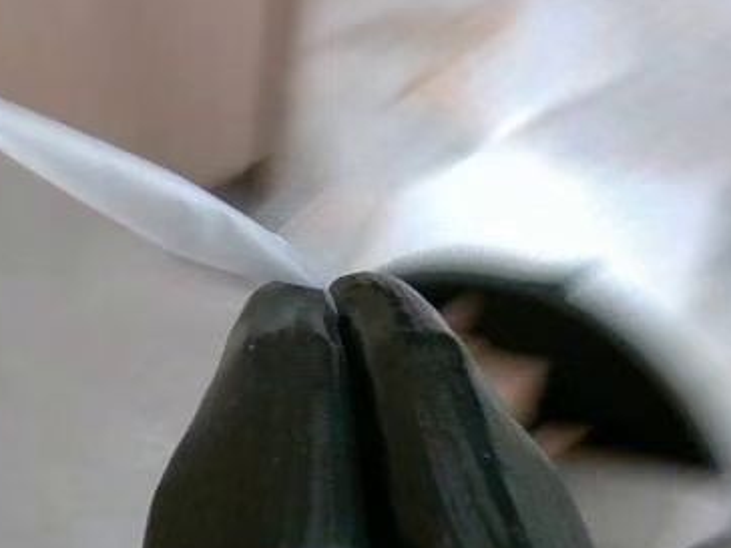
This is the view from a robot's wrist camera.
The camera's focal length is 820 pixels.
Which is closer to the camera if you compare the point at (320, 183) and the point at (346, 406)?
the point at (346, 406)

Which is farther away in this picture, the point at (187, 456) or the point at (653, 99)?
the point at (653, 99)

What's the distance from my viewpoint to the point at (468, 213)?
31.4 inches

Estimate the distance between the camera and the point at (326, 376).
2.8 inches

